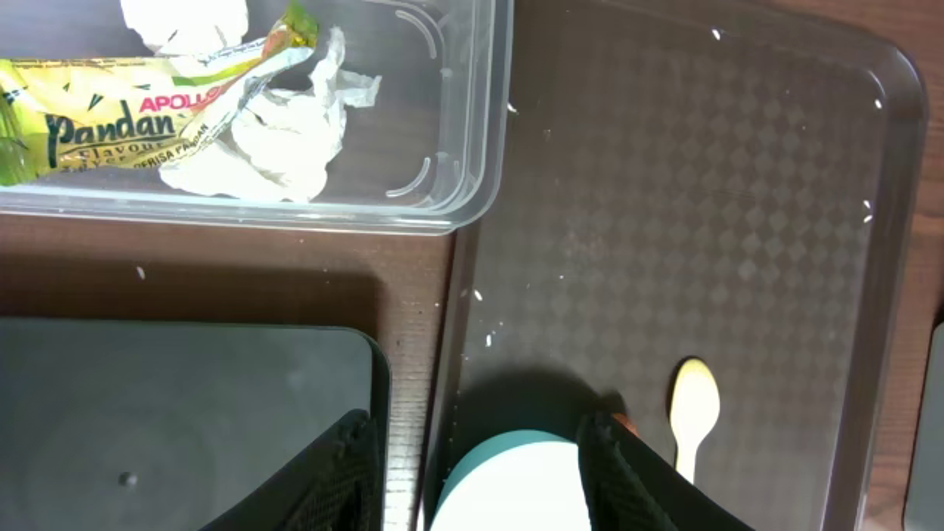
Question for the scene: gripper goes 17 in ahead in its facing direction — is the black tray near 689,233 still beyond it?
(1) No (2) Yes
1
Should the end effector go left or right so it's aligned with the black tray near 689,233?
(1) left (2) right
2
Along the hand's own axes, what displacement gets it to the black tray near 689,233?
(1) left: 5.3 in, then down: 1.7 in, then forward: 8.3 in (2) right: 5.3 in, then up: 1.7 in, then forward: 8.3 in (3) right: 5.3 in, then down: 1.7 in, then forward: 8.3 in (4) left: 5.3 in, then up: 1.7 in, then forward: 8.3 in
3
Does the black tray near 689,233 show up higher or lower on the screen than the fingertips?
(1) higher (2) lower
1
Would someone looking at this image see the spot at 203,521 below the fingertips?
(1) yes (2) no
1
